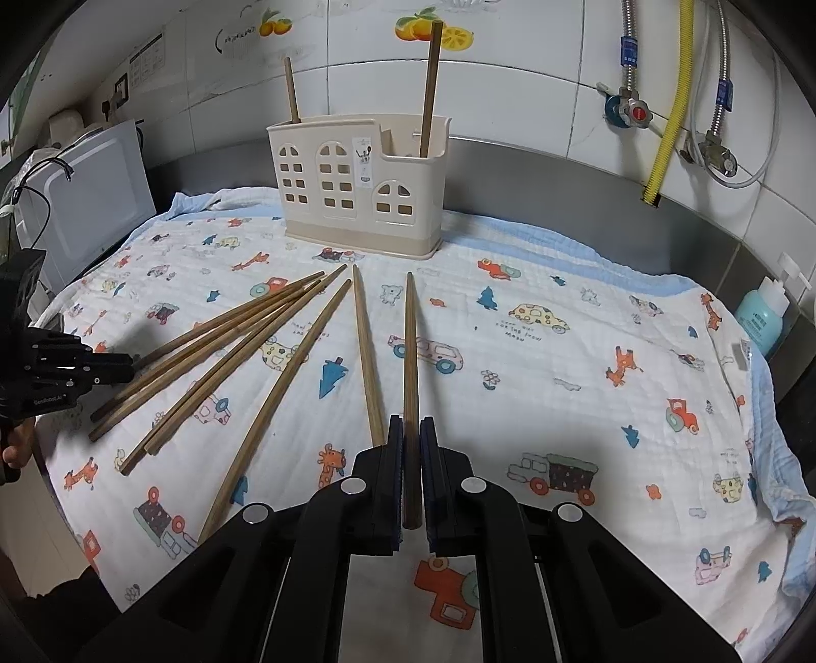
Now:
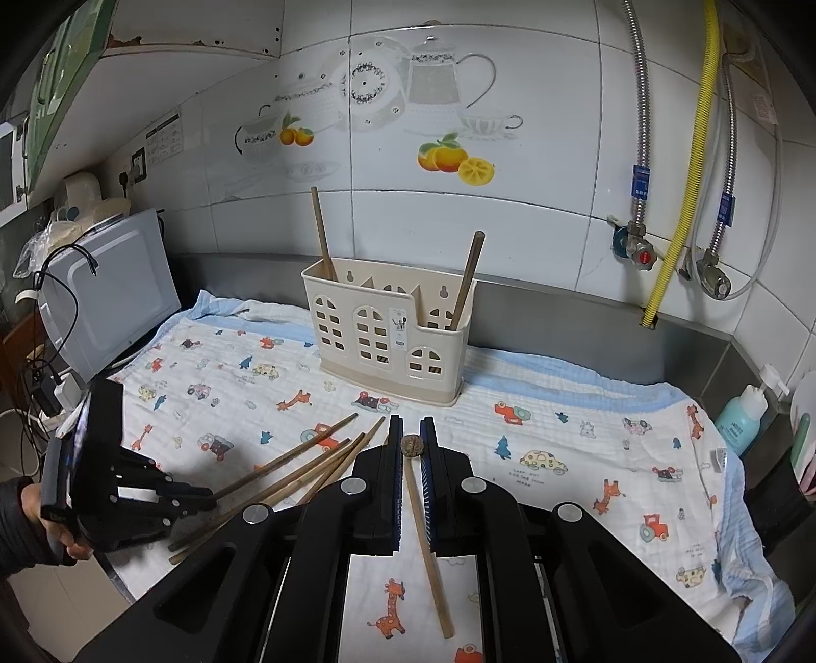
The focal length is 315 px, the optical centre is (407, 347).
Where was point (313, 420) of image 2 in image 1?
[267, 275]
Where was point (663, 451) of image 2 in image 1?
[678, 337]
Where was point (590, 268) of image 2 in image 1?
[581, 136]
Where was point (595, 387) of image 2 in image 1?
[595, 263]
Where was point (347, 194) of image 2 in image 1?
[322, 70]
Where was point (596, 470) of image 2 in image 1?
[605, 334]
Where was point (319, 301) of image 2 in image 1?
[283, 152]
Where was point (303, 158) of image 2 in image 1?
[280, 46]
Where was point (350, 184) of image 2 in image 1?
[326, 62]
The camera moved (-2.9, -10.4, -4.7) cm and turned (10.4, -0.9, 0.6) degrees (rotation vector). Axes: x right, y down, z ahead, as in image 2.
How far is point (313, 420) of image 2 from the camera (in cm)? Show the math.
Same point in image 1: (267, 275)
Lens distortion: too large to triangulate
Estimated depth ≈ 35.2 cm
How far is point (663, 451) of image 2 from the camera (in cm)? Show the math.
Same point in image 1: (678, 337)
Lens distortion: too large to triangulate
Estimated depth ≈ 28.4 cm
